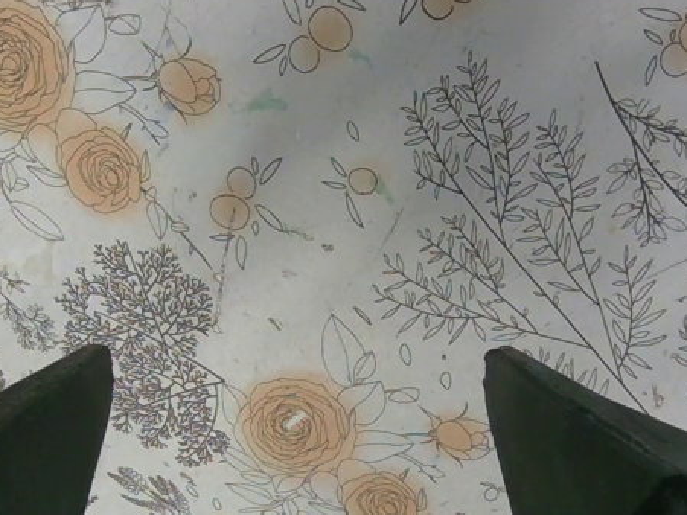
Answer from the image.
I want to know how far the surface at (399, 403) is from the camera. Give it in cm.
21.8 cm
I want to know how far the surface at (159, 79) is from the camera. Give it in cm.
19.4 cm
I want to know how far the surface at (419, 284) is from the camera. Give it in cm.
20.5 cm
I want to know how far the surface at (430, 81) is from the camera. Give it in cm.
18.6 cm
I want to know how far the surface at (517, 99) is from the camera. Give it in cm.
18.5 cm
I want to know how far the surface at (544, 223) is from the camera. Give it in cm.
19.5 cm
